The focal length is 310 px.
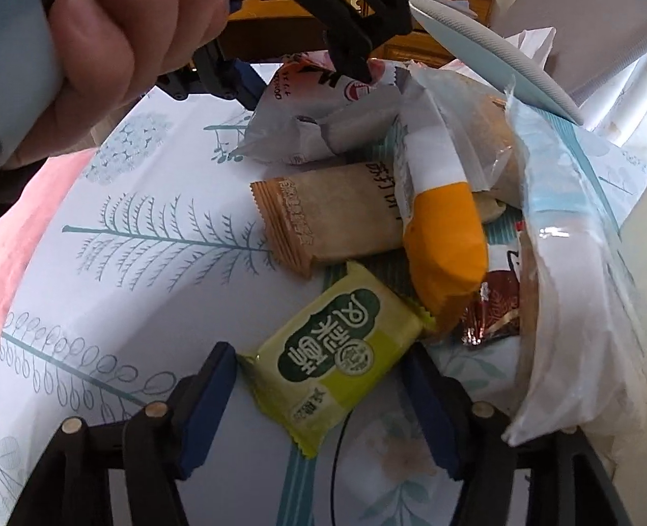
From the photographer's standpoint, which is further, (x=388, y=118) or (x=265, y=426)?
(x=388, y=118)

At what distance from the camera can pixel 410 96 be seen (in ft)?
0.432

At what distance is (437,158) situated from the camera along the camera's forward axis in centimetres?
10.8

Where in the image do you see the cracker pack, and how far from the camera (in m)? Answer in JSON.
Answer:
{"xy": [323, 221], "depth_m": 0.143}

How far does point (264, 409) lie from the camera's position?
112mm

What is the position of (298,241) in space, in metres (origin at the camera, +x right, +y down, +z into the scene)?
(-0.011, -0.010, 0.138)

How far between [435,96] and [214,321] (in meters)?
0.162

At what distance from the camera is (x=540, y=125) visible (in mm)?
93

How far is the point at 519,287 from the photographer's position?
0.118 metres

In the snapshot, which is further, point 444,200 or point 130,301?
point 130,301

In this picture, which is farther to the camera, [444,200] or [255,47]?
[255,47]

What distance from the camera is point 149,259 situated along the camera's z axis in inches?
5.84

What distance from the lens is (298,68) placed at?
0.139 m

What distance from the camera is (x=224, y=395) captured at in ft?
0.331

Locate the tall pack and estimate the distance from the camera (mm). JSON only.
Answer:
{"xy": [445, 242], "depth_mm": 94}

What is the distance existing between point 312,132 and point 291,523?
177 millimetres

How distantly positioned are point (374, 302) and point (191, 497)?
0.112 m

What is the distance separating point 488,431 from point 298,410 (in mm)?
66

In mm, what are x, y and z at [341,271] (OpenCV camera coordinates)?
(8, 4, 144)

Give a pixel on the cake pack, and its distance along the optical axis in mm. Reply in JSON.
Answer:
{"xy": [338, 354], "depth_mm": 109}
